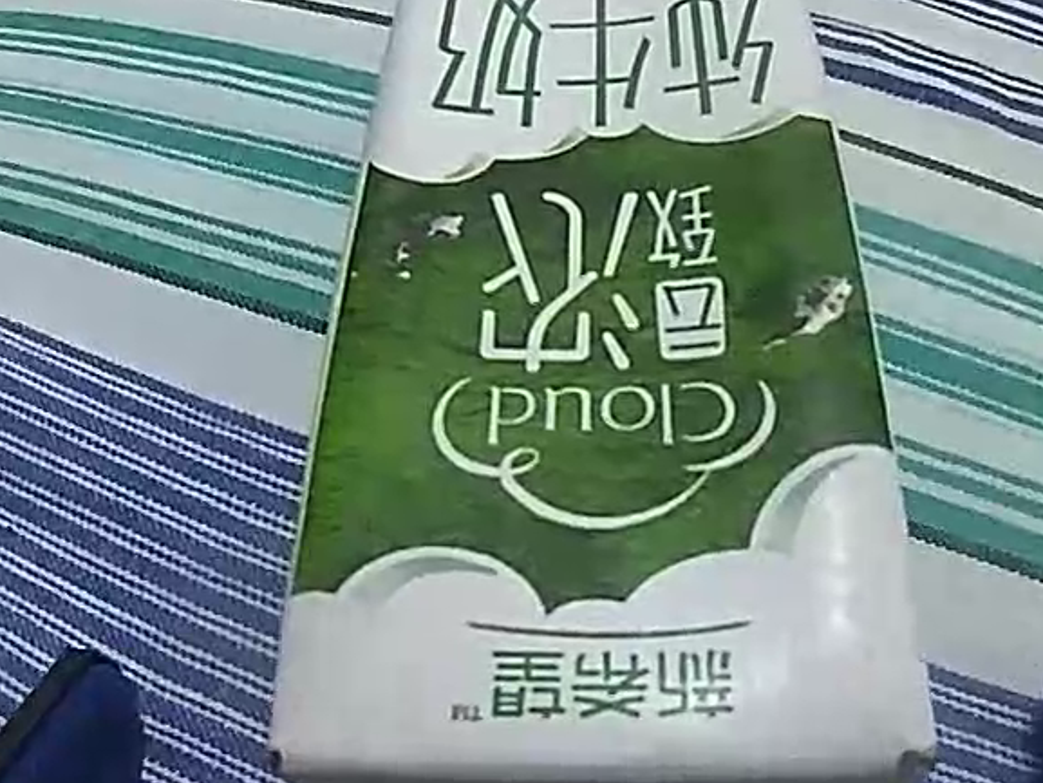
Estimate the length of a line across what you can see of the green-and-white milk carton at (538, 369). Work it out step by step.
Actual size ≈ 4.7 cm
Edge pixels: (323, 378), (879, 357)
Apparent size = √((879 - 323)² + (378 - 357)²) = 556 px
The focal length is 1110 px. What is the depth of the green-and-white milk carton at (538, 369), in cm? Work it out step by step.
Depth = focal length × actual size / apparent size = 1110 × 4.7 / 556 = 9.4 cm
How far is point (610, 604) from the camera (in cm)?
8.0
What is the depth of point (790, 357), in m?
0.09
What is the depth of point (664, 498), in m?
0.09
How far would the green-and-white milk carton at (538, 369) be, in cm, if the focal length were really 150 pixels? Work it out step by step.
Depth = focal length × actual size / apparent size = 150 × 4.7 / 556 = 1.3 cm
